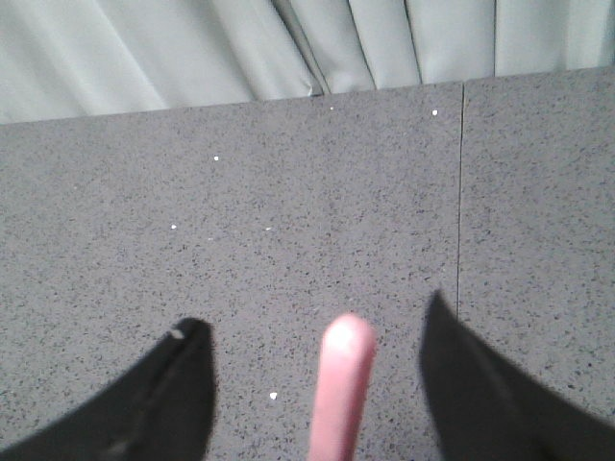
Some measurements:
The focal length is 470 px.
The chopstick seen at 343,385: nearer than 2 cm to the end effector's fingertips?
no
